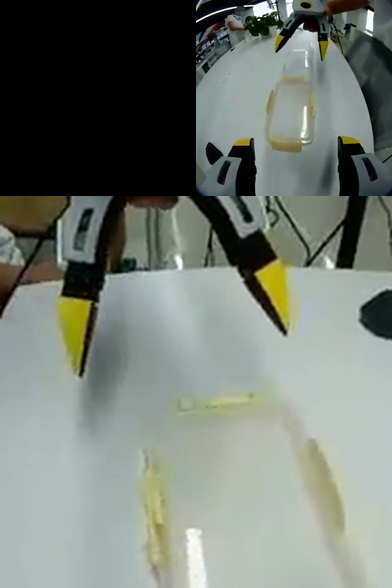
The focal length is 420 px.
depth to the spot at [373, 461]:
11 inches
depth to the spot at [54, 288]:
18 inches
depth to the spot at [173, 563]:
9 inches
depth to the spot at [82, 578]:
8 inches
depth to the spot at [369, 442]:
11 inches
depth to the spot at [141, 547]:
9 inches
